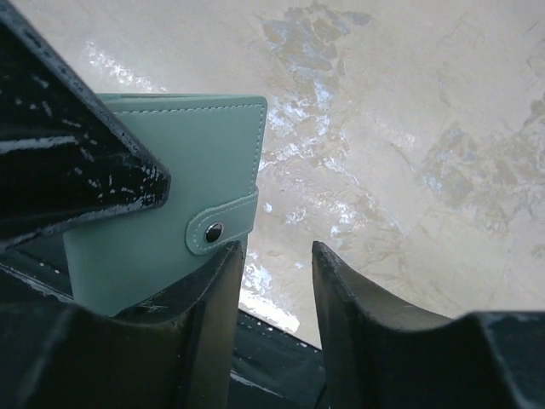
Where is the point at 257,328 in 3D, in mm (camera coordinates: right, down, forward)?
(-23, 126, 356)

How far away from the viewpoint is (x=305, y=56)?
0.34m

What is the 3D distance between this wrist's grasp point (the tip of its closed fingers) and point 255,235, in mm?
202

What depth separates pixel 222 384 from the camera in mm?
102

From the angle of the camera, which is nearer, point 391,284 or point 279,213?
point 279,213

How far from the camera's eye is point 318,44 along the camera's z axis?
344mm

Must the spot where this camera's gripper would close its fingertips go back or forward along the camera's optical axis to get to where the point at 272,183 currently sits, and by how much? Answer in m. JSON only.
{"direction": "forward", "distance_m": 0.199}

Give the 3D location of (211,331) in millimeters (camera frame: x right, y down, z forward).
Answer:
(-17, 31, 84)

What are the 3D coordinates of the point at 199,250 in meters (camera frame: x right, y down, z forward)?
(-0.032, 0.016, 0.137)

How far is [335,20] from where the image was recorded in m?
0.34

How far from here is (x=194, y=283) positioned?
0.10 meters

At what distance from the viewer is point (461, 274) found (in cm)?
39.5

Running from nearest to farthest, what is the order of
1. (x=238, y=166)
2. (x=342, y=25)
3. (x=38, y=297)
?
(x=238, y=166), (x=38, y=297), (x=342, y=25)

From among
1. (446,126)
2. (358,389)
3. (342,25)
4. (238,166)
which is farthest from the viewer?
(446,126)

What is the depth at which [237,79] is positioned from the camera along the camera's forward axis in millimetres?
333

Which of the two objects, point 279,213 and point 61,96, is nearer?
point 61,96

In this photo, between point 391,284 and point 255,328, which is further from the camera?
point 391,284

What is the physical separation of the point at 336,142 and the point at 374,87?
0.239ft

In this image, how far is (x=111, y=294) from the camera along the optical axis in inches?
4.55

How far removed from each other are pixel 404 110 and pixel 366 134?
5.1cm

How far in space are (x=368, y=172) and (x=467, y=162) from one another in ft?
0.40

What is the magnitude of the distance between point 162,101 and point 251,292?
0.917ft

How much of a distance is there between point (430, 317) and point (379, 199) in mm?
311

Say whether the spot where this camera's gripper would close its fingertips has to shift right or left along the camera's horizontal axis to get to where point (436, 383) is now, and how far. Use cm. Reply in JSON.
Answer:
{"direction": "right", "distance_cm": 2.1}

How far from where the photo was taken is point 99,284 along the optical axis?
0.364ft

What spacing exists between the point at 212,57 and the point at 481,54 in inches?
11.85

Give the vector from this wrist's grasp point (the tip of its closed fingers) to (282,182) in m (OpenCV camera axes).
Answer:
(0.005, -0.046, 0.200)
